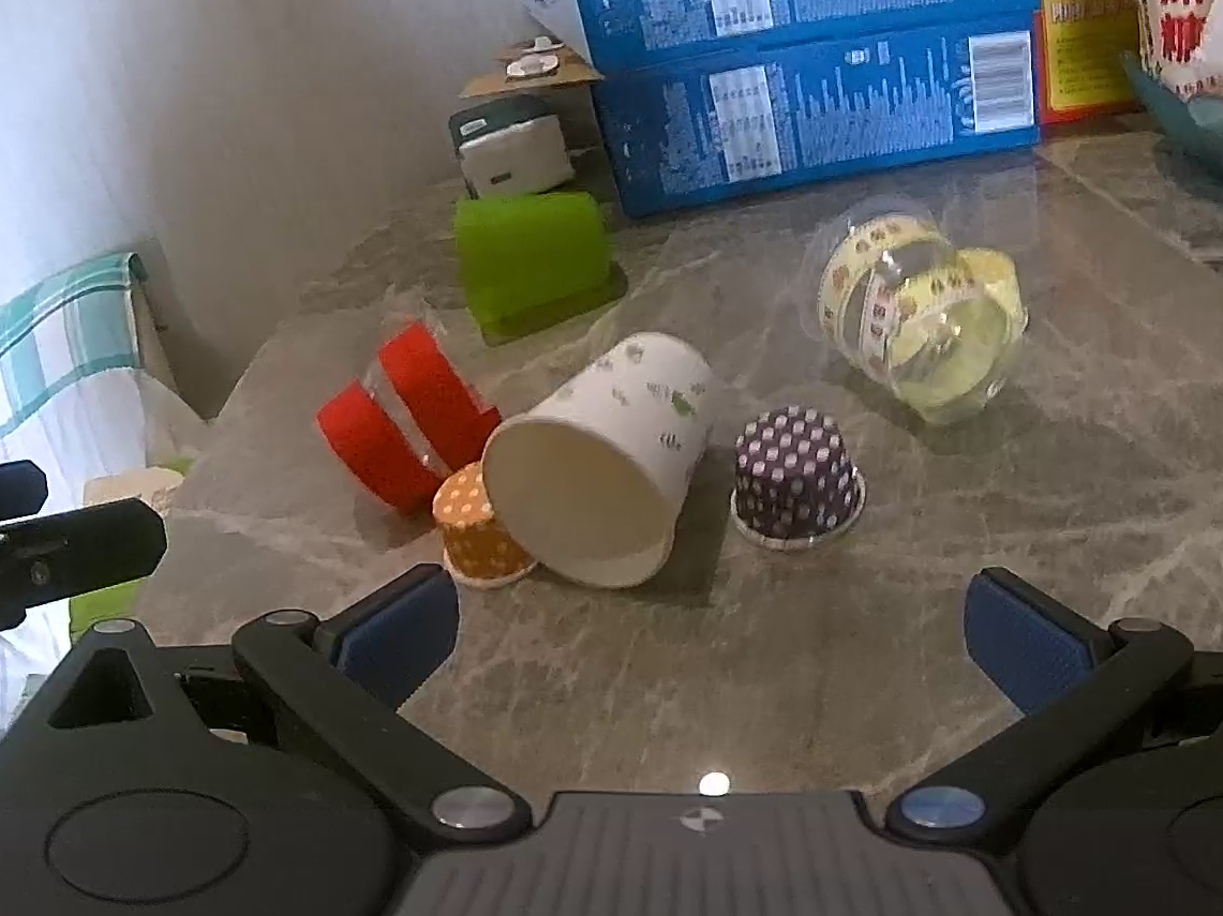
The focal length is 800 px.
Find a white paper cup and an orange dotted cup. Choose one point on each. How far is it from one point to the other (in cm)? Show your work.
White paper cup: pixel (606, 463), depth: about 25.1 cm
Orange dotted cup: pixel (479, 527), depth: about 28.3 cm
Offset in the image plane: about 5.9 cm
Depth offset = 28.3 - 25.1 = 3.2 cm
Total distance = sqrt(offset in the image plane^2 + depth offset^2) = sqrt(5.9^2 + 3.2^2) = 6.7 cm
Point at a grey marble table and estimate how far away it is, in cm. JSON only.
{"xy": [1206, 484], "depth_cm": 25.5}
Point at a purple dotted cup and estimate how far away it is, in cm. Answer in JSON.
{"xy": [795, 479], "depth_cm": 26.9}
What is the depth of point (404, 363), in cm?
31.4
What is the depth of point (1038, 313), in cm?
36.8
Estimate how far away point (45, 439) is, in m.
0.68
